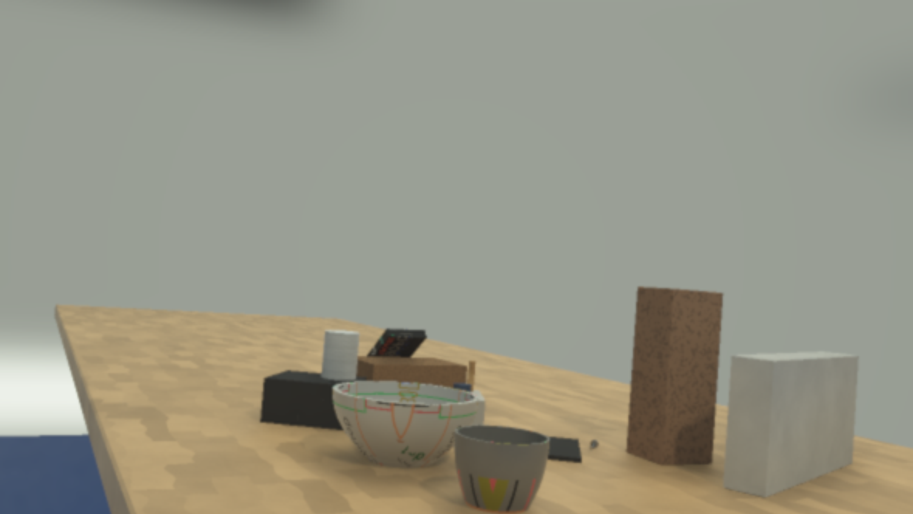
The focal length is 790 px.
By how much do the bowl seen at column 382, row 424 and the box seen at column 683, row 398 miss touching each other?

6.0 in

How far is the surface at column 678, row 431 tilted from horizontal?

90°

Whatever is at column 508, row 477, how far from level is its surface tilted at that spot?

79°

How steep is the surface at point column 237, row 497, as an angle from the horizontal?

0°

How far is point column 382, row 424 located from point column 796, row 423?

12.0 in

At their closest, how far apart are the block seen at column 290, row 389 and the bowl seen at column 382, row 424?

2.1 in

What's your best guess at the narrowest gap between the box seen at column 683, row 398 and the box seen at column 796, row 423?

1.6 in

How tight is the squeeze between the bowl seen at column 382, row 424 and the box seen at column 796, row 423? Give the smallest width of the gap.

7.0 in

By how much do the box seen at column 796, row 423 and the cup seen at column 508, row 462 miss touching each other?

6.3 in

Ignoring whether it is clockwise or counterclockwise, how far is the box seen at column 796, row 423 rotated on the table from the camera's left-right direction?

48°

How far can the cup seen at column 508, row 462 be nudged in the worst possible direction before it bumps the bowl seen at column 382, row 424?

1.4 in

